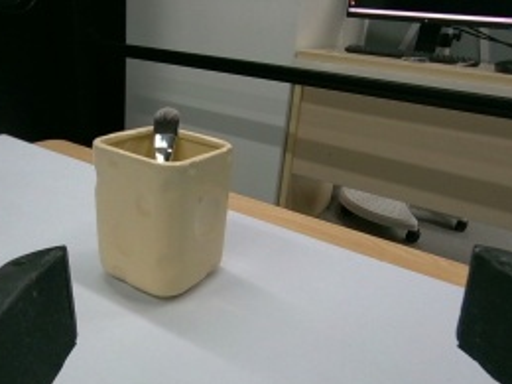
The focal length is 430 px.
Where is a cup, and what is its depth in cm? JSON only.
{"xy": [162, 199], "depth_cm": 27.8}
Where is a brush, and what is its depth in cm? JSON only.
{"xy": [164, 123], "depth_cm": 34.0}
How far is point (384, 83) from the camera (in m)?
1.005
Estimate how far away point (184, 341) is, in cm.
28.2
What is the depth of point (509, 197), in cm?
123.8
